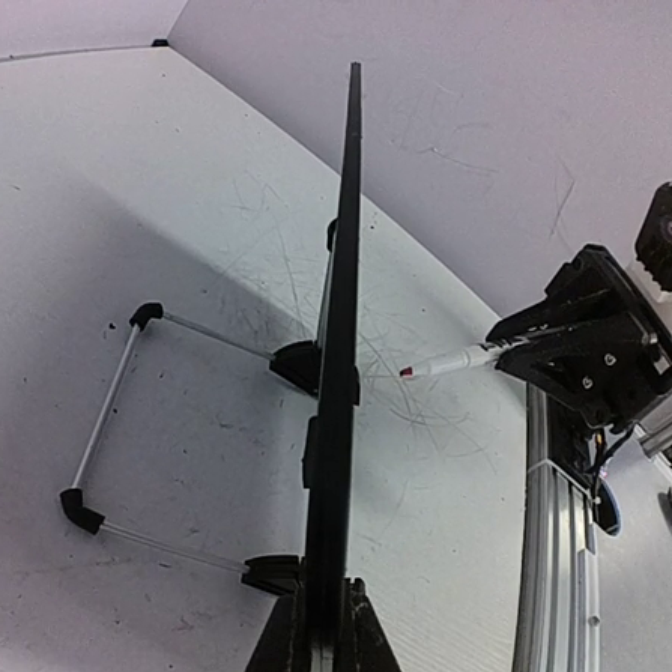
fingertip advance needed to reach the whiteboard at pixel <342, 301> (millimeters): 33
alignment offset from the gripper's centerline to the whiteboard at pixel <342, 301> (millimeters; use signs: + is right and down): [3, -53]
